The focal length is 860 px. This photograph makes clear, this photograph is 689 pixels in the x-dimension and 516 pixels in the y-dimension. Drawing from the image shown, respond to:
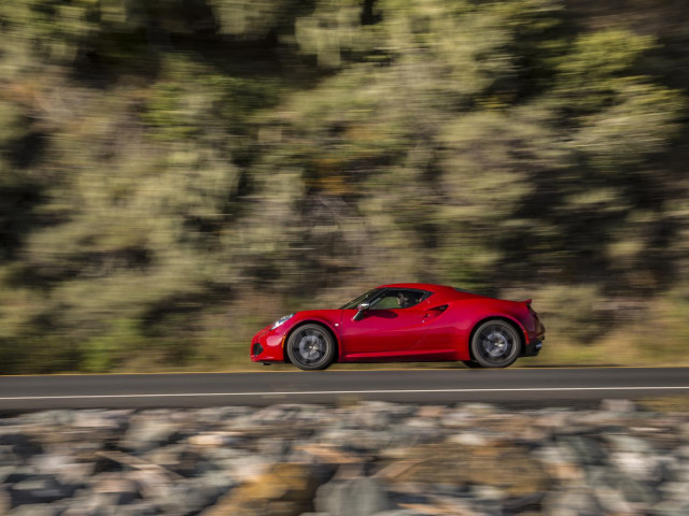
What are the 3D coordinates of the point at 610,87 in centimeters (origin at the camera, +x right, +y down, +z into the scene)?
(501, -321, 1614)

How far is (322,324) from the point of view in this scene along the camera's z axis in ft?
37.2

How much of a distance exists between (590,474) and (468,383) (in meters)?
3.40

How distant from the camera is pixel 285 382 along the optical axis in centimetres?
1034

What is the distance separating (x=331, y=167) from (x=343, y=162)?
273 mm

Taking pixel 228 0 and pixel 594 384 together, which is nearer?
pixel 594 384

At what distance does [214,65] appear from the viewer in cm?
1709

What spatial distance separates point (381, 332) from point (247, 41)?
865cm

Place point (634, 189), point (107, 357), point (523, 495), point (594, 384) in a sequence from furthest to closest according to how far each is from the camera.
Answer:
point (634, 189), point (107, 357), point (594, 384), point (523, 495)

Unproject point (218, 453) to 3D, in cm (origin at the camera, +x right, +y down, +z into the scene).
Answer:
(-102, 158, 692)

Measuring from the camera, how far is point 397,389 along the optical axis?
9492 millimetres

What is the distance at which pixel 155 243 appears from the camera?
1559cm

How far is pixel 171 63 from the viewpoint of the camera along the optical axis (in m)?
16.8

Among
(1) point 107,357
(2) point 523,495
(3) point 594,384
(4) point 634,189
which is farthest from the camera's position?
(4) point 634,189

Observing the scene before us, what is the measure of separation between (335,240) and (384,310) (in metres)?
5.31

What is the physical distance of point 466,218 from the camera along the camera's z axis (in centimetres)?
1533

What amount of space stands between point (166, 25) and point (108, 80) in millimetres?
1623

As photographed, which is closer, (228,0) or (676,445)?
(676,445)

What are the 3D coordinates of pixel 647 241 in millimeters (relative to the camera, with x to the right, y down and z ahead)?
(5880, -324, 16641)

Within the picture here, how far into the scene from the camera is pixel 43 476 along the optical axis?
6.65 m

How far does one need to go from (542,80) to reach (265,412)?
10.8 m

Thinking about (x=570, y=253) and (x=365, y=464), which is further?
(x=570, y=253)

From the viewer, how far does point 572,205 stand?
16.0 meters
